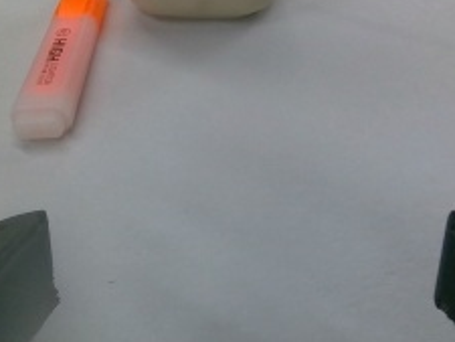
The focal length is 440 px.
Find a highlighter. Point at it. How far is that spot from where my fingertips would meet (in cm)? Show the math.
Where the fingertips would meet: pixel (240, 225), depth ~ 11.2 cm
Highlighter: pixel (47, 102), depth ~ 18.0 cm
Forward = object depth - fingertip depth = 18.0 - 11.2 = 6.8 cm
Right of the fingertips ~ -7.4 cm
Down from the fingertips ~ -4.6 cm
Distance = sqrt(forward**2 + right**2 + down**2) = sqrt(6.8**2 + (-7.4)**2 + (-4.6)**2) = 11.1 cm
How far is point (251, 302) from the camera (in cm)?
13.6
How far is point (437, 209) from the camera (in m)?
0.153
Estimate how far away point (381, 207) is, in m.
0.155
